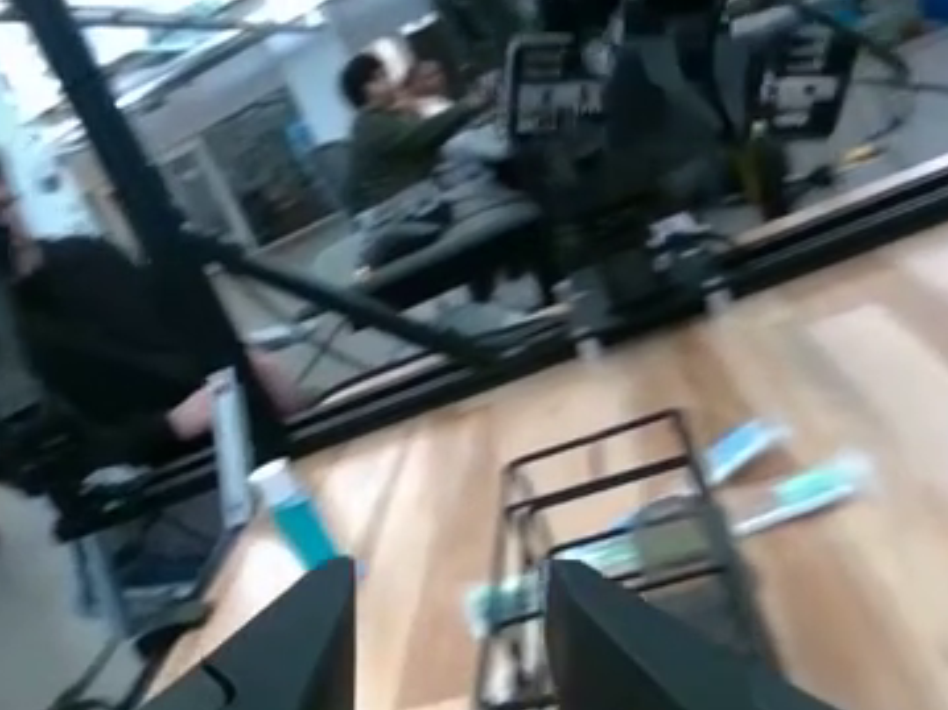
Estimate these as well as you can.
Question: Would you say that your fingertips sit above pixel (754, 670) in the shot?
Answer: yes

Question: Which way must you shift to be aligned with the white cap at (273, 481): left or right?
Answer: left

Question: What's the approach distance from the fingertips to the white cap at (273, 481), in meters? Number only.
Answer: 0.390

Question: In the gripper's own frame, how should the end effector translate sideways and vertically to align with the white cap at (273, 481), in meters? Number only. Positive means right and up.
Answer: (-0.071, -0.149)

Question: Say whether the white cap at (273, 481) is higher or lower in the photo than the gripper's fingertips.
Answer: higher

